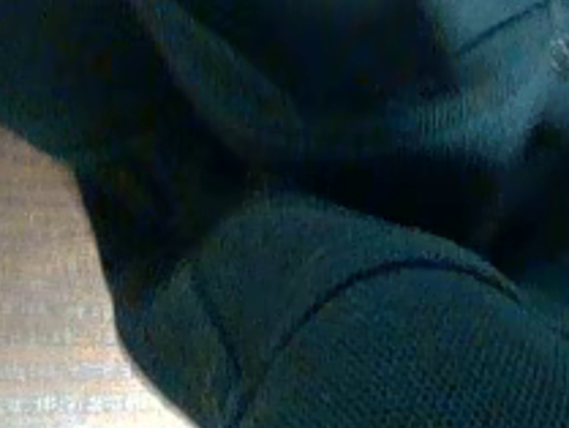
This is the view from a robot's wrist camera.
1. Is the separation between the spot at pixel (6, 64) and the camera under 0.07m? Return a boolean.
false
2. Compute the depth of the spot at pixel (72, 404) in camera coordinates.
~0.200m
3. Which lies at the greater depth: the spot at pixel (6, 391) or the spot at pixel (556, 55)?
the spot at pixel (556, 55)
